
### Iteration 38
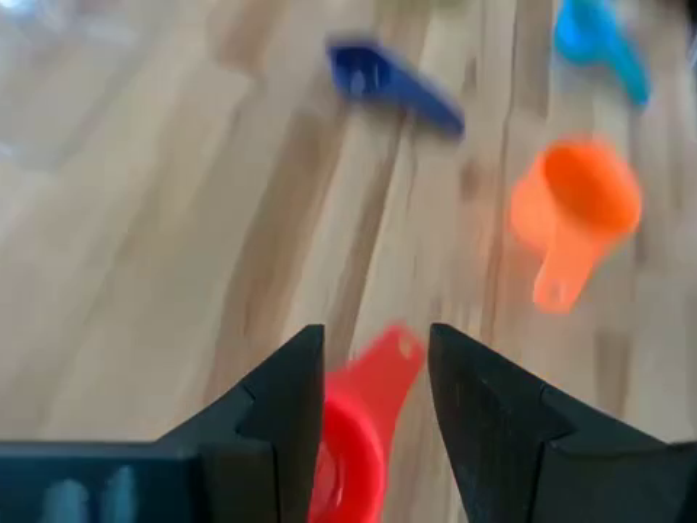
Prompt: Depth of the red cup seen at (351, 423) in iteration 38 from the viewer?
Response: Close to 24.1 centimetres.

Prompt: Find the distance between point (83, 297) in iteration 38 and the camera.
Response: I'd say 27.7 centimetres.


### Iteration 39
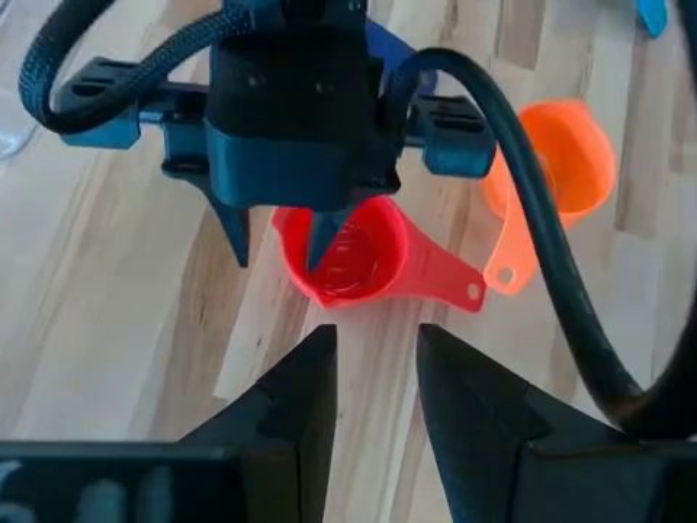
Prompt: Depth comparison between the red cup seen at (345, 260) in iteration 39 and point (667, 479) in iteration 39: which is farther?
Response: The red cup seen at (345, 260) in iteration 39 sits farther back.

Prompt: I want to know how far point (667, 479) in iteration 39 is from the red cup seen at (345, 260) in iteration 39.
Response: ~29.0 centimetres

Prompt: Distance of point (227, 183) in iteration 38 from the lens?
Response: 33.3 centimetres or so.

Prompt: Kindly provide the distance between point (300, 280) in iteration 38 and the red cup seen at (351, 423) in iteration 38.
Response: Best guess: 10.9 centimetres.

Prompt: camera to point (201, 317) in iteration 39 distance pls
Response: 31.3 centimetres or so.

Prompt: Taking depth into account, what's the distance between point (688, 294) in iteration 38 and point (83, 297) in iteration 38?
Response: It's about 46.8 centimetres.

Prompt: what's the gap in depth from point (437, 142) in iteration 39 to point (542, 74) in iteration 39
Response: Around 21.5 centimetres, I think.

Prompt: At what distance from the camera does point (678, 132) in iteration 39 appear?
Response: The depth is 42.3 centimetres.

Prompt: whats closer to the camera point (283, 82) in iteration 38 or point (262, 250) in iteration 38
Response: That's point (262, 250) in iteration 38.

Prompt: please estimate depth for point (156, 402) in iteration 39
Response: Approximately 29.6 centimetres.

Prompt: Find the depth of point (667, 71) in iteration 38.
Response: I'd estimate 54.6 centimetres.

